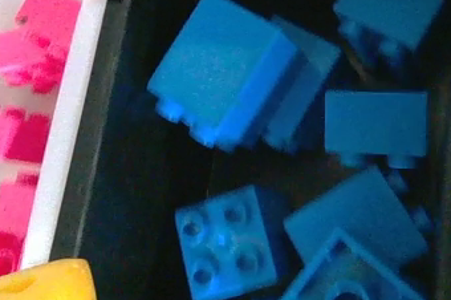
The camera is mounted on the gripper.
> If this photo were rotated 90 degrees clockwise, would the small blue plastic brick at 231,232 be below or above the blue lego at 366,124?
above
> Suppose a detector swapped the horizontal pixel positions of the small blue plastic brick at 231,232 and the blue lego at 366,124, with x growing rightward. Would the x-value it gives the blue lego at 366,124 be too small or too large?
too small
